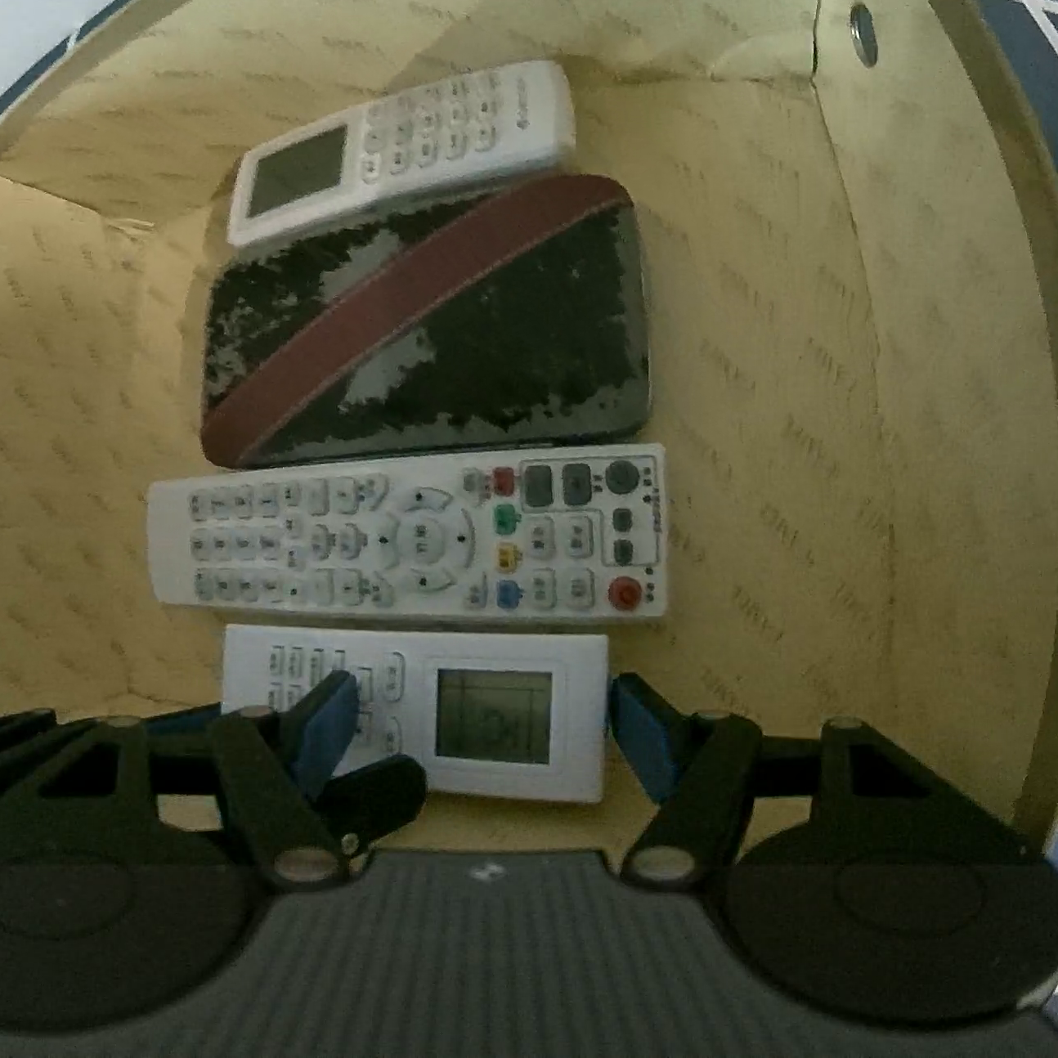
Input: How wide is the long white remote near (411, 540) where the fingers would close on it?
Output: Best guess: 4.5 cm.
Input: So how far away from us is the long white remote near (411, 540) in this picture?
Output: Looks like 16.5 cm.
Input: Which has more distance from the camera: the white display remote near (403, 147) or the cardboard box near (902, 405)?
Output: The more distant is the white display remote.
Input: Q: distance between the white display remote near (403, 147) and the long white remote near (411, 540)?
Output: Roughly 12.9 cm in a straight line.
